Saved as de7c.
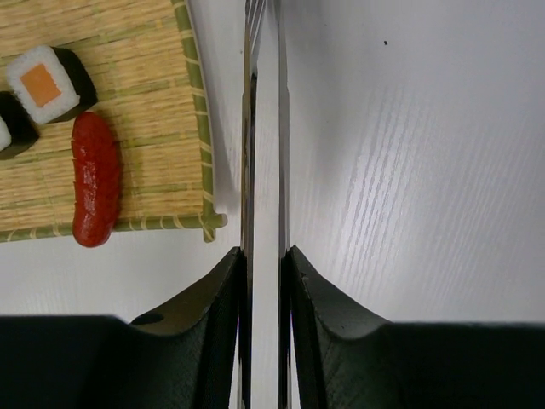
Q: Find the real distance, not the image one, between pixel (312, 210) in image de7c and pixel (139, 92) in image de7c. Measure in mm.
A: About 142 mm.
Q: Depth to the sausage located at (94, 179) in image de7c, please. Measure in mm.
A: About 222 mm.
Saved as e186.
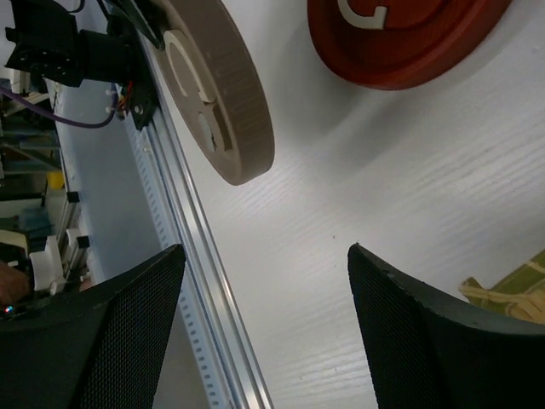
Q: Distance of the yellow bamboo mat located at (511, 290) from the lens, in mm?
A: About 143 mm.
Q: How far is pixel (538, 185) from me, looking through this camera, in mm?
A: About 150 mm.
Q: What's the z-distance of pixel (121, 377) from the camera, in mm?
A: About 87 mm.
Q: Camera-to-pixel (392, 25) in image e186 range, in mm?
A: About 177 mm.
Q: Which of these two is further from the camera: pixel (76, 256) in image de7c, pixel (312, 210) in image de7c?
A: Pixel (76, 256) in image de7c.
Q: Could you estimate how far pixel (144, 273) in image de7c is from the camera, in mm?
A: About 276 mm.
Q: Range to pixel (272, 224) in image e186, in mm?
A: About 294 mm.
